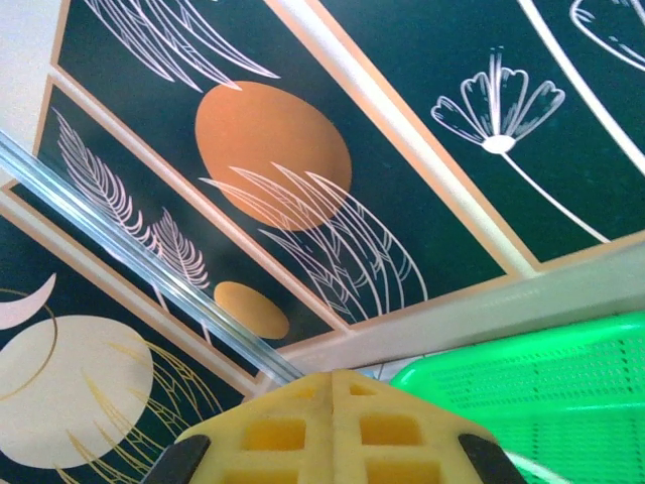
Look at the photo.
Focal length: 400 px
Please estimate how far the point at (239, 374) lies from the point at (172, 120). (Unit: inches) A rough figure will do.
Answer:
22
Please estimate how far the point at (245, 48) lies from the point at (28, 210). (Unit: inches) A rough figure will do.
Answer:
22
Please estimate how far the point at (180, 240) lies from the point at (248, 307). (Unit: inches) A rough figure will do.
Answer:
8
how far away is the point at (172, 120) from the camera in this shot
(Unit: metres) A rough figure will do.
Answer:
0.55
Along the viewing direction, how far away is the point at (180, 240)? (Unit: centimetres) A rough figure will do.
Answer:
75
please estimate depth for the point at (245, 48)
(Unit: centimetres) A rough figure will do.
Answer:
44
